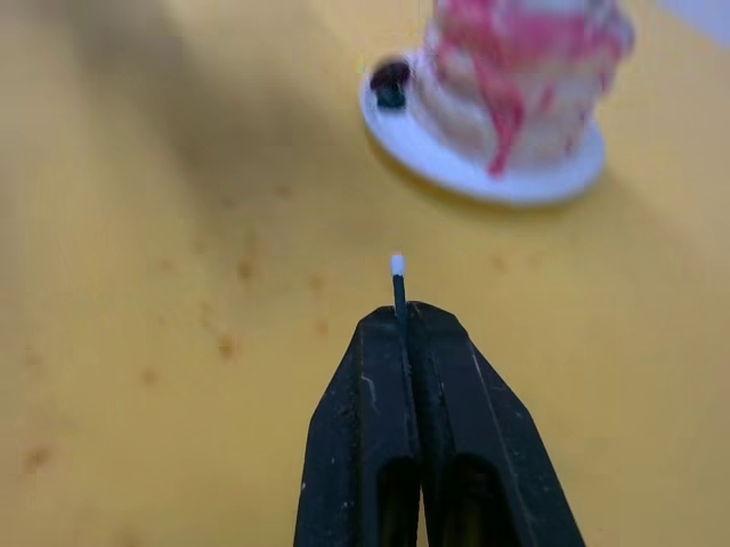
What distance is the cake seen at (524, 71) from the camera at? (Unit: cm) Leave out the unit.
16.0
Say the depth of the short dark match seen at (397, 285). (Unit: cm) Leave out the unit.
10.2
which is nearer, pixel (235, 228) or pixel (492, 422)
pixel (492, 422)
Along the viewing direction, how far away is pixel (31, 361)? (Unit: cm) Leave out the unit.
12.3
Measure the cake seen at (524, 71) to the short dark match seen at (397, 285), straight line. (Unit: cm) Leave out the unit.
10.8
